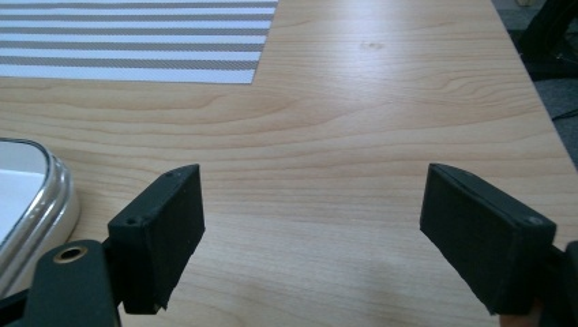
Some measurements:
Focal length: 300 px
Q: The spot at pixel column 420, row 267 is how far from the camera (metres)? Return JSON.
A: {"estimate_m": 0.126}
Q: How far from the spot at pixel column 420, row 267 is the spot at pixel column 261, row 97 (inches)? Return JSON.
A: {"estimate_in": 5.3}
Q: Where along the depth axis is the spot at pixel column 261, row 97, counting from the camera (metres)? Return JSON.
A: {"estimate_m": 0.197}
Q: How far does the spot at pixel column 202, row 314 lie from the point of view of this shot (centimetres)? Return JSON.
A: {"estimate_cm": 12.2}
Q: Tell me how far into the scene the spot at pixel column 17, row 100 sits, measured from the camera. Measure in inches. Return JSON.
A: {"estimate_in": 8.5}
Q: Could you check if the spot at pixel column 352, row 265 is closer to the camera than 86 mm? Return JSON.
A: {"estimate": false}
